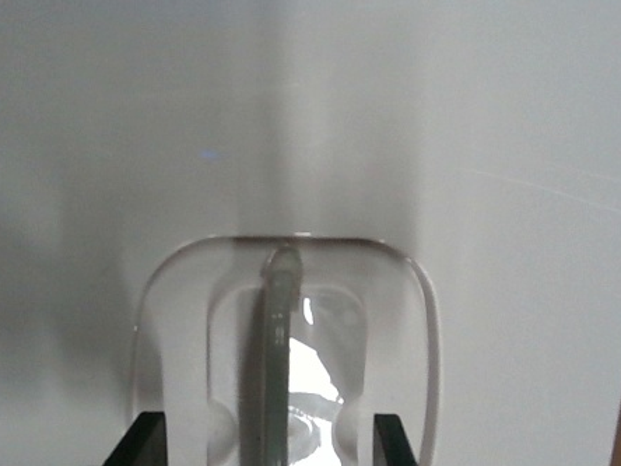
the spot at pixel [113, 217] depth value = 0.151 meters
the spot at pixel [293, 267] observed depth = 0.159 meters
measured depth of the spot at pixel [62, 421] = 0.161 meters
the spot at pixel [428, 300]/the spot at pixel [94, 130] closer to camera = The spot at pixel [94, 130]
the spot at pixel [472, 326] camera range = 0.172 meters
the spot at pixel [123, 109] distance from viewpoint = 0.146 meters
